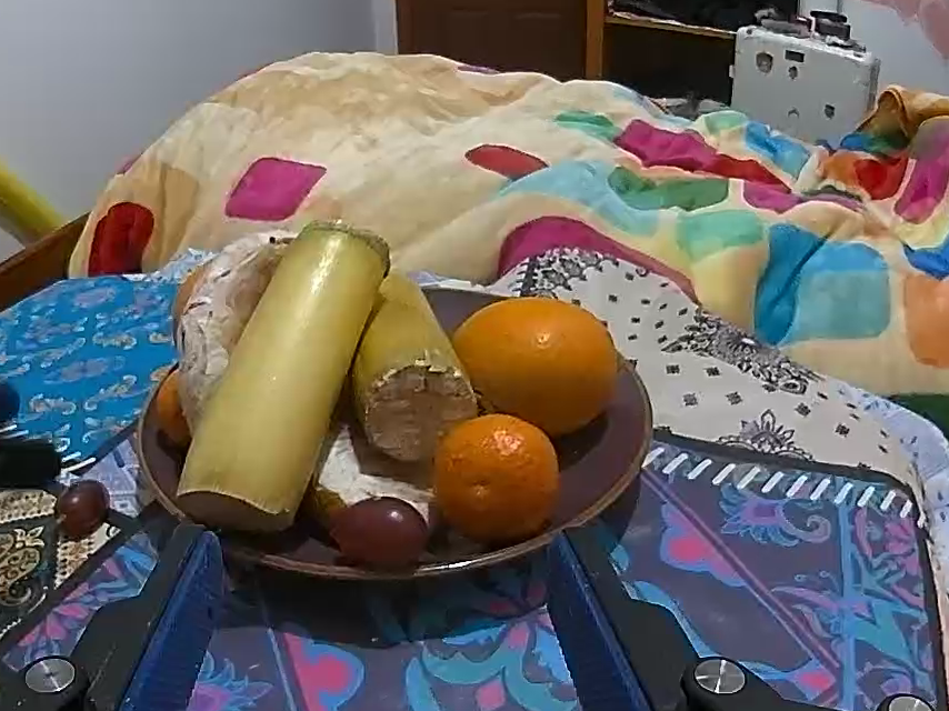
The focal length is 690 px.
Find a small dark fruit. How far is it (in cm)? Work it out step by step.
Pixel: (383, 533)
Opposite edges: (378, 498), (378, 569)
Size in pixels = 569 − 498 = 71 px
Real size ≈ 1.9 cm
Depth = focal length × real size / size in pixels = 690 × 1.9 / 71 = 18.5 cm
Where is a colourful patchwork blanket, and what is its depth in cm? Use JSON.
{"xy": [785, 238], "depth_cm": 48.2}
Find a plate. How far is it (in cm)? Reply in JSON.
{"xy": [599, 459], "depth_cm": 22.9}
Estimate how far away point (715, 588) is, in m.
0.191
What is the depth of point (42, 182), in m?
1.381
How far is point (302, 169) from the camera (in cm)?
65.5
